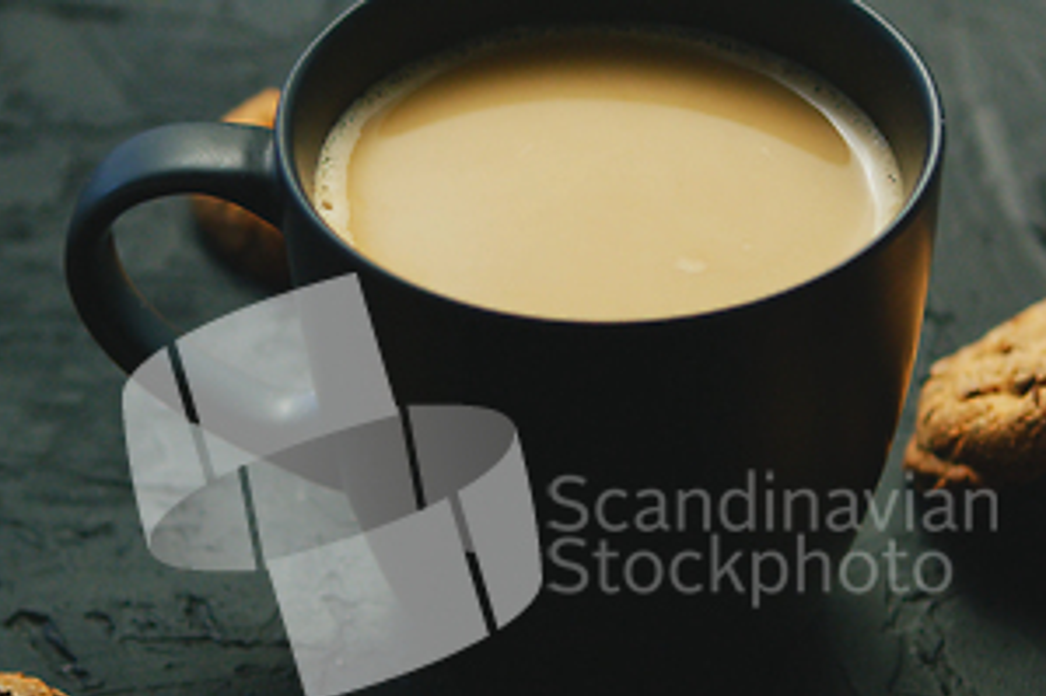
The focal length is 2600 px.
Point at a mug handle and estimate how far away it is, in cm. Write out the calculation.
Location: (155, 180)
Edge pixels: (89, 330), (225, 124)
Size in the image = √((225 − 89)² + (330 − 124)²) = 247 px
Real size ≈ 3.6 cm
Distance = focal length × real size / size in the image = 2600 × 3.6 / 247 = 37.9 cm
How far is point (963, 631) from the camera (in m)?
0.439
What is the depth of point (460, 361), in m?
0.361
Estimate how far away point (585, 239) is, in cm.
37.6
